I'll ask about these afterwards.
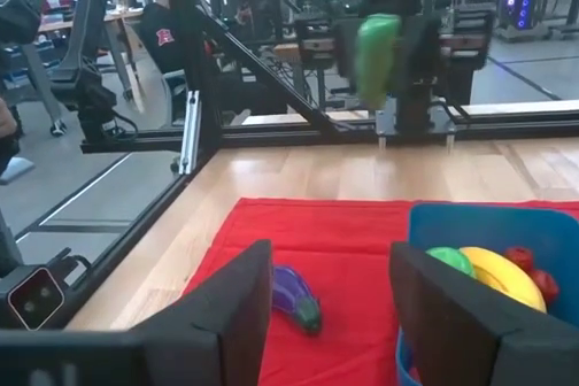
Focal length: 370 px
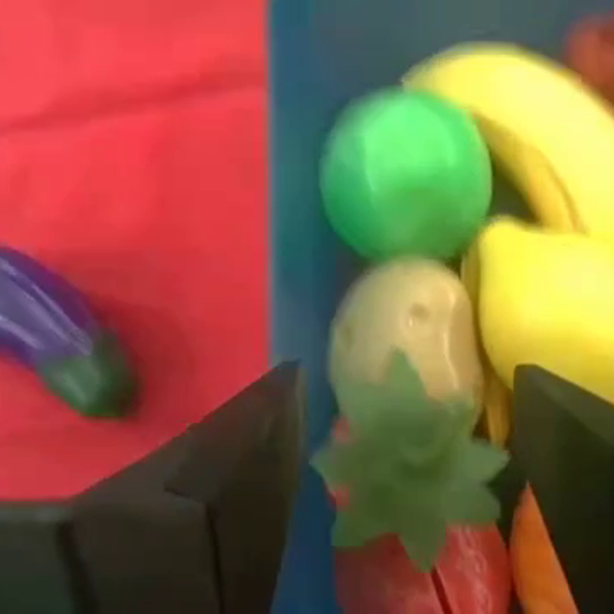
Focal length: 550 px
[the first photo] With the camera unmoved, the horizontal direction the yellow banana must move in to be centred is left.
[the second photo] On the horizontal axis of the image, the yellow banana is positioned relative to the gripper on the right.
